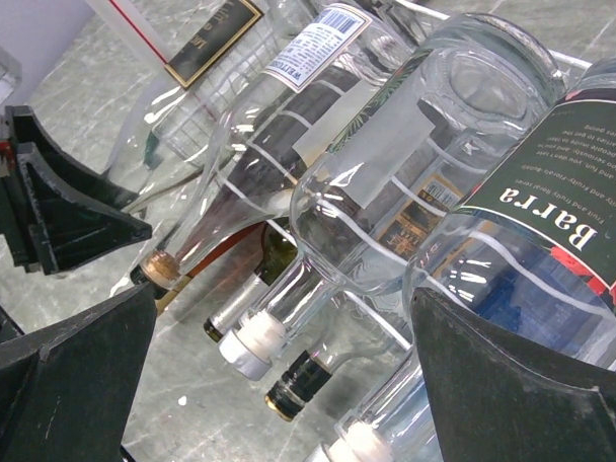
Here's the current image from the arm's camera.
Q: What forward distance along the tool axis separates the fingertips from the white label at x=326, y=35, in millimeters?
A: That'd be 199 mm.
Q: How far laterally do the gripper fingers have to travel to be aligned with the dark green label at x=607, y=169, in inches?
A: 4.9 in right, approximately.
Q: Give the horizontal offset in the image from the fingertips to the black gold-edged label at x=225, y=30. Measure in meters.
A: It's 0.050 m left.
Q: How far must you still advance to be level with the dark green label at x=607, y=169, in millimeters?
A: Around 47 mm to go.
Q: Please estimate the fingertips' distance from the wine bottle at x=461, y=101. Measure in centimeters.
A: It measures 16.0 cm.
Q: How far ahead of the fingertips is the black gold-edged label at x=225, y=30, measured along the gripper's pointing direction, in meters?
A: Around 0.254 m forward.
